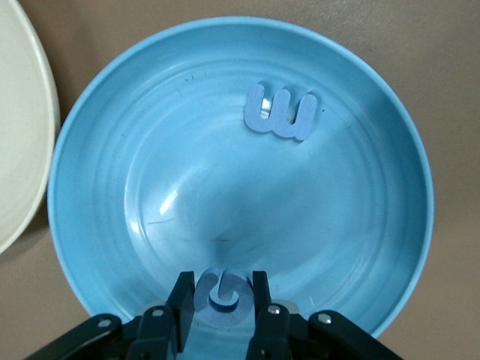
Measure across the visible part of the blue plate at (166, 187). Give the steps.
Real size ≈ 19.0 cm
Opposite edges: (53, 161), (431, 183)
Apparent size = sqrt((431 - 53)^2 + (183 - 161)^2) = 379 px
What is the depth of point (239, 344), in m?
0.179
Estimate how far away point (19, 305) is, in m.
0.202
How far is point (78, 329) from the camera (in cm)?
10.4
